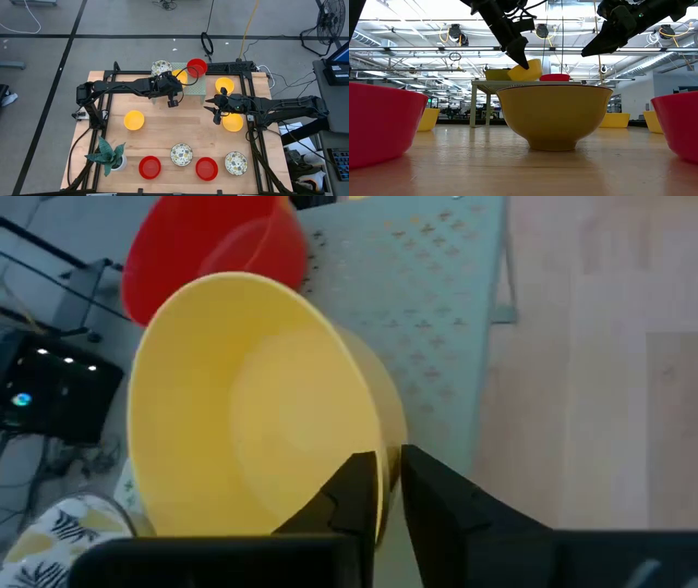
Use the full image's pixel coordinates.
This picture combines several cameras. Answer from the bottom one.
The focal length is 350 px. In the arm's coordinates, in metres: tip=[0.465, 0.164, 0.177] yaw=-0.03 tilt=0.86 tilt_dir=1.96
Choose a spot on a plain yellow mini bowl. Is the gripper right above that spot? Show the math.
Plain yellow mini bowl: pixel (256, 403)
Going straight down, the gripper lands at: (472, 511)
Error right in the picture ≈ -0.063 m
Error up in the picture ≈ 0.033 m
Picture right, in the arm's axes = (cos(yaw), sin(yaw)) = (cos(-0.03), sin(-0.03)) = (1.000, -0.030)
Picture up, in the arm's axes = (-sin(yaw), cos(yaw)) = (0.030, 1.000)
Move = error right × picture right + error up × picture up = -0.063 × (1.000, -0.030) + 0.033 × (0.030, 1.000) = (-0.062, 0.035) m
Goal = tip + move = (0.465, 0.164) + (-0.062, 0.035) = (0.403, 0.199) m
Length of the move = √((-0.062)² + 0.035²) = 0.071 m
Lined up (within 0.02 m)? 0.071 ≥ 0.02, so no
